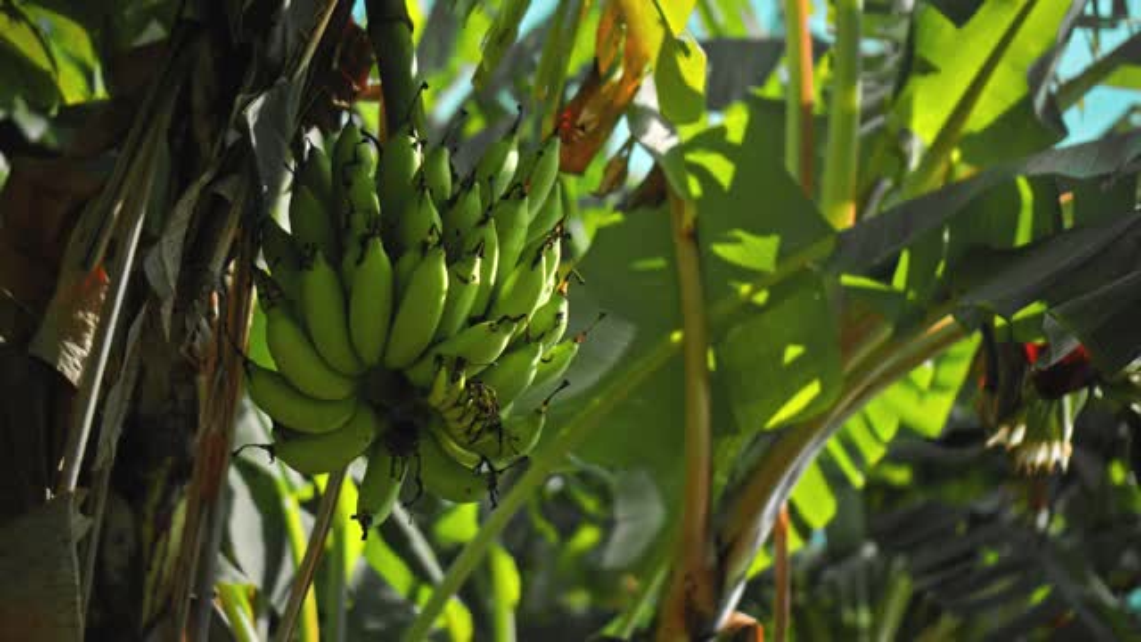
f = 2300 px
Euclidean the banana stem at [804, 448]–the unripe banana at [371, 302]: 4.2 feet
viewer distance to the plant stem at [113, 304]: 8.4 feet
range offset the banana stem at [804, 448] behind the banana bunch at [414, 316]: 3.7 feet
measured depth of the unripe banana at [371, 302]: 8.0 feet
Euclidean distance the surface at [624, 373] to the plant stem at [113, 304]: 4.0 feet
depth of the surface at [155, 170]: 8.7 feet
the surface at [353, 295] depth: 8.0 feet
